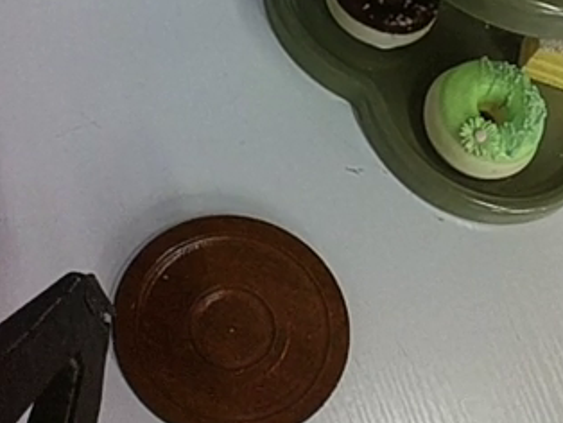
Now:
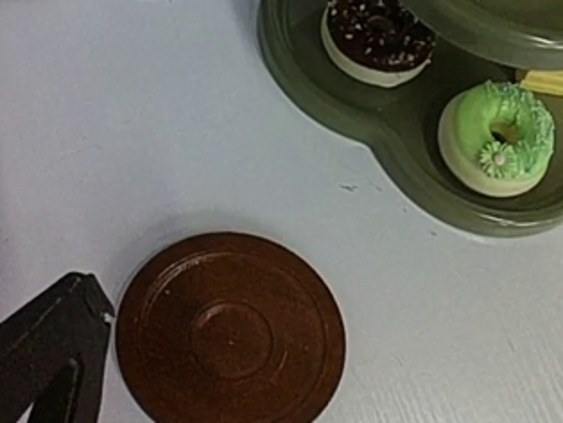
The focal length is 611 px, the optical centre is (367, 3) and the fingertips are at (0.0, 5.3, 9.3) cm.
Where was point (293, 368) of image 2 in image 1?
[295, 357]
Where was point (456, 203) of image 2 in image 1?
[447, 186]
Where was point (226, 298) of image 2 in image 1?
[227, 284]
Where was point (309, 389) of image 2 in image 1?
[311, 380]
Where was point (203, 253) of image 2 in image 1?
[203, 237]
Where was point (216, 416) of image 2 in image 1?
[214, 407]
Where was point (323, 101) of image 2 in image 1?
[327, 62]
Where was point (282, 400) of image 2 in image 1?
[283, 391]
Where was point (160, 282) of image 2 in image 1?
[158, 266]
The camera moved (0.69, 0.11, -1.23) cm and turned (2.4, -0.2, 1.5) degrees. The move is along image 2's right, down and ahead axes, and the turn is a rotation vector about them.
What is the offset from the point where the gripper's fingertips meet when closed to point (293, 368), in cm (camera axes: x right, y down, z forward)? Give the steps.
Match in image 1: (295, 357)
Lens distortion: too large to triangulate
Depth by eye: about 25.1 cm
Right of the camera: about -3.5 cm
Down from the camera: about 17.2 cm
Offset = (right, down, depth) - fingertips = (-3.5, 17.2, 25.1) - (0.0, 5.3, 9.3) = (-3.5, 11.9, 15.8) cm
If I closed now, would that point be between the fingertips? no
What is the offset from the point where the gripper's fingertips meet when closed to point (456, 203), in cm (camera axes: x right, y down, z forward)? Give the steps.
Match in image 1: (447, 186)
Lens distortion: small
With the camera's turn undone = (447, 186) rotated by (-2.4, 0.2, -1.5) degrees = (455, 212)
Parallax in y = 212 - 203 = 9 px, too small to triangulate
Depth by eye: about 31.6 cm
Right of the camera: about 4.8 cm
Down from the camera: about 10.8 cm
Offset = (right, down, depth) - fingertips = (4.8, 10.8, 31.6) - (0.0, 5.3, 9.3) = (4.8, 5.5, 22.3) cm
If I closed now, would that point be between the fingertips? no
